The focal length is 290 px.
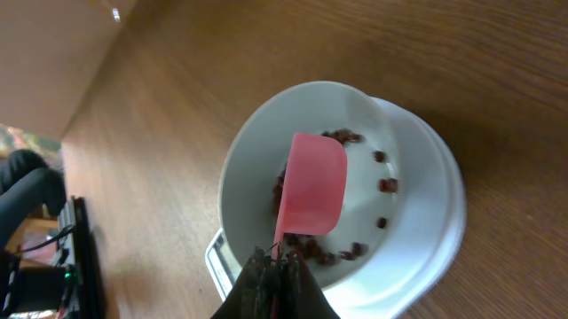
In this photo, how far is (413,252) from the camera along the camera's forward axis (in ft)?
0.518

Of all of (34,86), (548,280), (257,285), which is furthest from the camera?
(34,86)

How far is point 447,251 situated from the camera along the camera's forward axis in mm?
161

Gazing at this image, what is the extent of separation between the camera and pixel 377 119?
0.150 m

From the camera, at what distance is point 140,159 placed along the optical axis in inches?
18.91

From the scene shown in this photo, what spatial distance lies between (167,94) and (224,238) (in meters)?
0.385

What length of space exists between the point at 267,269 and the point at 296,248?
0.122 meters

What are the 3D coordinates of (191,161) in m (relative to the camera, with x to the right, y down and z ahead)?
(-0.121, 0.004, 0.384)

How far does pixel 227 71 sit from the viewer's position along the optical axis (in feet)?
1.295

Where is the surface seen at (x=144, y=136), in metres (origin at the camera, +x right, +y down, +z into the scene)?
(-0.238, -0.040, 0.497)

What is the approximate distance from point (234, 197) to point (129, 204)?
33.8 centimetres

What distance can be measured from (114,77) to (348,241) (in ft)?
2.395

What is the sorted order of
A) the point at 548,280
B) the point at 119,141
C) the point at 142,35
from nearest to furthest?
the point at 548,280
the point at 119,141
the point at 142,35

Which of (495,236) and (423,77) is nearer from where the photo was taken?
(495,236)

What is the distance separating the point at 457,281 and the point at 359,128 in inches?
4.34

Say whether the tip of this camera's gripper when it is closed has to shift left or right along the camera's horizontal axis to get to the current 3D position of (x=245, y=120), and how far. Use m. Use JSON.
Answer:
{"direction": "left", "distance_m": 0.042}

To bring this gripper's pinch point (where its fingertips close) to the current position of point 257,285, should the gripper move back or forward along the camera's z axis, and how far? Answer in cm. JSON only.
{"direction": "back", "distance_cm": 2.7}

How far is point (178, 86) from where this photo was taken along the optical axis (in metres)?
0.470

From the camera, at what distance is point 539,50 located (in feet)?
0.593

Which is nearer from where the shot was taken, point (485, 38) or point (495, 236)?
point (495, 236)

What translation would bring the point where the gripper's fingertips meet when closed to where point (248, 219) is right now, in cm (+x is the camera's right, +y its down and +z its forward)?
(-2.2, 0.7, 10.3)

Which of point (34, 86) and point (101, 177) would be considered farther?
point (34, 86)

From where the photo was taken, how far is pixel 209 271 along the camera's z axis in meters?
0.304

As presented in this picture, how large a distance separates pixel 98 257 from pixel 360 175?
0.480m

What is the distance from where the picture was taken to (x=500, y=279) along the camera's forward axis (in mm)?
161

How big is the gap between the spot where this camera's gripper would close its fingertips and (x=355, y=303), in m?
0.107

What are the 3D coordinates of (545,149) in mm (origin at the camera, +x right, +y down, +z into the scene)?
(153, -6, 165)
